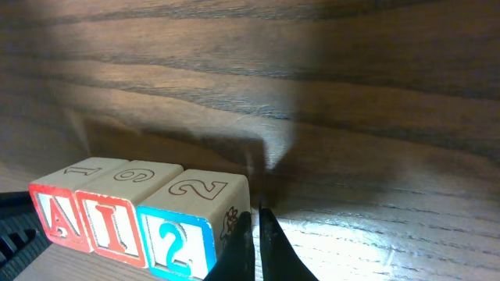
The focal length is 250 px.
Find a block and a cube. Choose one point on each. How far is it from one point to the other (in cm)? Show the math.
Block: at (110, 196), depth ~ 8.9 cm
Cube: at (52, 188), depth ~ 10.0 cm
Difference across the image ~ 2.9 cm
Depth difference = 10.0 - 8.9 = 1.1 cm
Distance = sqrt(difference across the image**2 + depth difference**2) = sqrt(2.9**2 + 1.1**2) = 3.1 cm
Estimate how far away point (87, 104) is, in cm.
12.2
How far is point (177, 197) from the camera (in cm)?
8.8
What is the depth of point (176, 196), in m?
0.088
